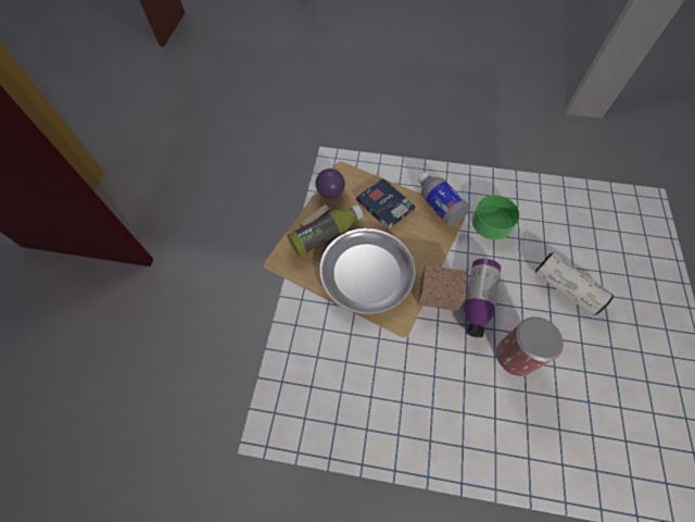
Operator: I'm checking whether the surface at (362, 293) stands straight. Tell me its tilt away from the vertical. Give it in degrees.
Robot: 90 degrees
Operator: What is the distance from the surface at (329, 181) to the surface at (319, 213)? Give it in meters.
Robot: 0.073 meters
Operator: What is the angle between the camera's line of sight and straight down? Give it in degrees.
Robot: 29 degrees
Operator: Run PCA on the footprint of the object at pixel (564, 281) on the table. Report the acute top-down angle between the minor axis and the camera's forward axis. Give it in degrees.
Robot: 45 degrees
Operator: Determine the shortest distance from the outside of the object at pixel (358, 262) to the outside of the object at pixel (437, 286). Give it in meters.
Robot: 0.013 meters
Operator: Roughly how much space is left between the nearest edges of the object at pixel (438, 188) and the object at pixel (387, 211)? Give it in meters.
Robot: 0.025 meters
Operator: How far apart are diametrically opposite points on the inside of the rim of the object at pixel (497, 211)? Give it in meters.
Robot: 0.087 meters
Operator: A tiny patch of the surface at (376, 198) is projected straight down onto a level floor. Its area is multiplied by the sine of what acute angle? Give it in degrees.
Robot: 90 degrees
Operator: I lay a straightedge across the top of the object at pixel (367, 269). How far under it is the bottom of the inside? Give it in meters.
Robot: 0.018 meters
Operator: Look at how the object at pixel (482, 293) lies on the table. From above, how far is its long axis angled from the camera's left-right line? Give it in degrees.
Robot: 72 degrees
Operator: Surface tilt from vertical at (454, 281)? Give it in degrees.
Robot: 90 degrees
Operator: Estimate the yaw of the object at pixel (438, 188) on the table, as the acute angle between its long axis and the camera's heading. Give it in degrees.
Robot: 32 degrees
